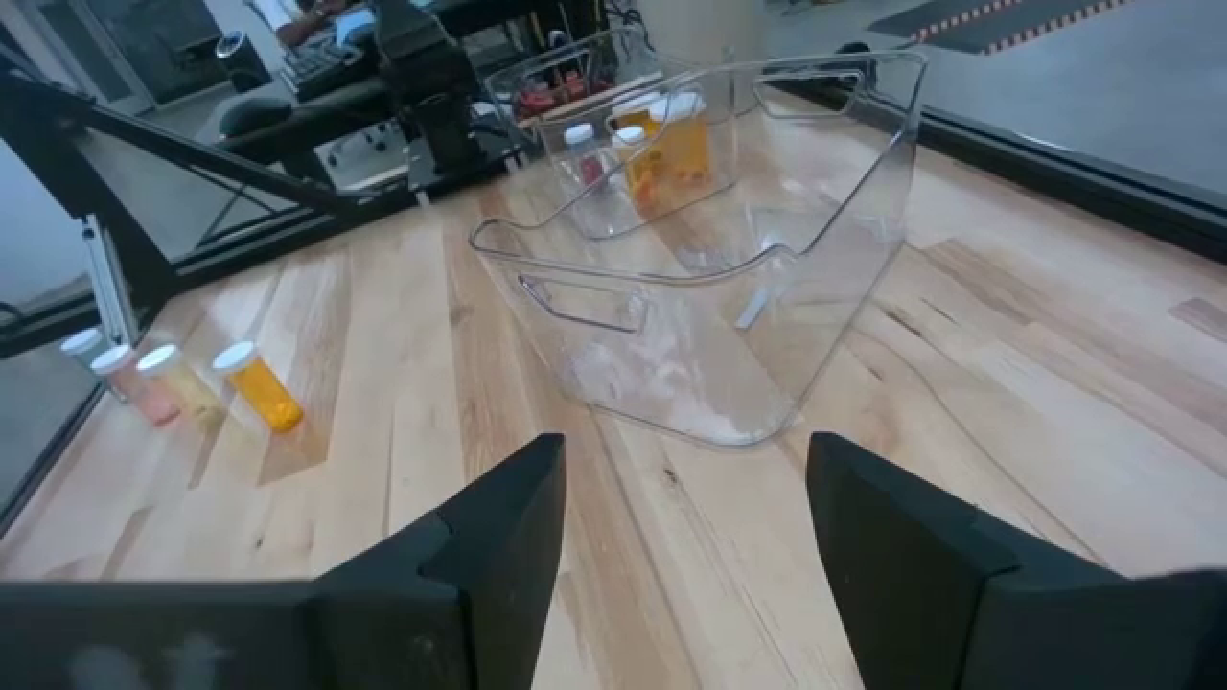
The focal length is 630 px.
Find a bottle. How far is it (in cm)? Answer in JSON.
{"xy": [240, 365], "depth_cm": 38.6}
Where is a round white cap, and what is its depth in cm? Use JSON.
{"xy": [87, 338], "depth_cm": 47.9}
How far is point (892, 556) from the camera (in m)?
0.075
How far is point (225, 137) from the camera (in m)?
1.049
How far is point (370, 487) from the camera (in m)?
0.351
